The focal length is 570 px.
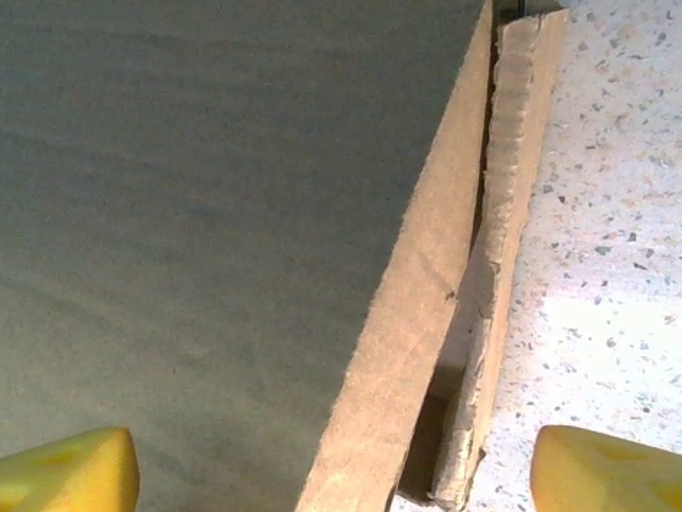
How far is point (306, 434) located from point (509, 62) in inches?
3.60

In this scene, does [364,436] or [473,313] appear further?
[473,313]

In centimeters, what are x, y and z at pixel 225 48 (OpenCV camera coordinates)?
(-3.0, -5.4, 14.5)

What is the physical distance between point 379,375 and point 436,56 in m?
0.069

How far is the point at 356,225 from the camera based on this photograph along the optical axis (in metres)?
0.114

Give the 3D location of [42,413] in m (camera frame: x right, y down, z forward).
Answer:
(-0.068, 0.036, 0.127)

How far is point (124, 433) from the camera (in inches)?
3.52

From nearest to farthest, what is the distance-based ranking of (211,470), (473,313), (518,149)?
1. (211,470)
2. (518,149)
3. (473,313)

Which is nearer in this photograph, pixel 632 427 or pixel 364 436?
pixel 364 436

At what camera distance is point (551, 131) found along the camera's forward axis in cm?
18.0

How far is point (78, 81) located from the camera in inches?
6.39

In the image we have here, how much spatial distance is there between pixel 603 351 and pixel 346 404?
0.130 metres

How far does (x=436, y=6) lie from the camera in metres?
0.126

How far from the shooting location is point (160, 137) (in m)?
0.142

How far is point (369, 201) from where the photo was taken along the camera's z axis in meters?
0.114

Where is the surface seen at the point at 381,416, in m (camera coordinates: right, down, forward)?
(0.009, 0.035, 0.124)

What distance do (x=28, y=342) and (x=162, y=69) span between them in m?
0.078

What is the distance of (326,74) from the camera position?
0.430 ft

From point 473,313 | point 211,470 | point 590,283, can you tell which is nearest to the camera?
point 211,470

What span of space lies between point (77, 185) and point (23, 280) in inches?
1.10

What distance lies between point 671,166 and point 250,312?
5.21 inches

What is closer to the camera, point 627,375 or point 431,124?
point 431,124

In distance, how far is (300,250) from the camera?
11.6 centimetres
